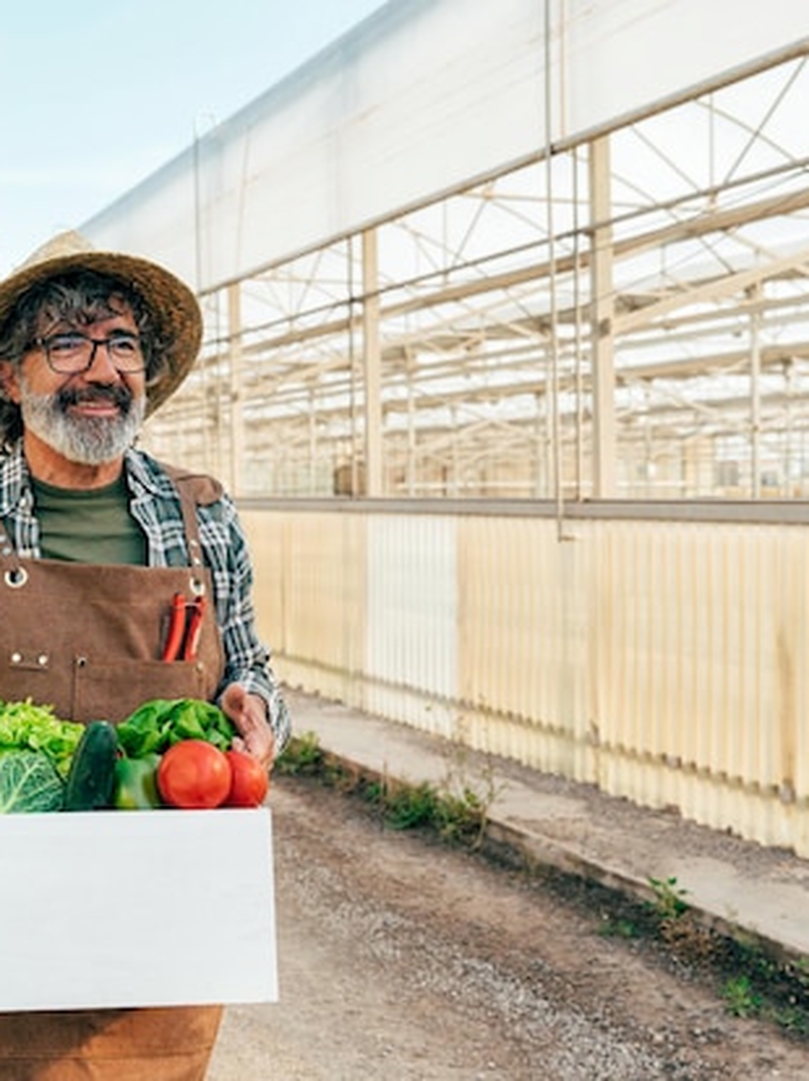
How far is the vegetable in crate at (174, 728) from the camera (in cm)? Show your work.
Endpoints: (117, 738), (235, 728)
Real size: about 17.8 cm
Apparent size = sqrt((235 - 117)^2 + (738 - 728)^2) = 118 px
Focal length: about 1440 px
Distance from the camera = focal length * real size / apparent size = 1440 * 17.8 / 118 = 217.2 cm
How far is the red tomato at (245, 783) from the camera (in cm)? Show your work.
Endpoints: (245, 752), (245, 808)
Real size: about 8.1 cm
Apparent size = 808 - 752 = 56 px
Distance from the camera = focal length * real size / apparent size = 1440 * 8.1 / 56 = 208.3 cm
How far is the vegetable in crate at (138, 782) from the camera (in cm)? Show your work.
Endpoints: (148, 754), (148, 810)
Real size: about 7.9 cm
Apparent size = 810 - 754 = 56 px
Distance from the camera = focal length * real size / apparent size = 1440 * 7.9 / 56 = 203.1 cm
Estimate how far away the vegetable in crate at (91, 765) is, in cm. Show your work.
Endpoints: (99, 720), (87, 811)
Real size: about 13.1 cm
Apparent size = sqrt((99 - 87)^2 + (811 - 720)^2) = 92 px
Distance from the camera = focal length * real size / apparent size = 1440 * 13.1 / 92 = 205.0 cm
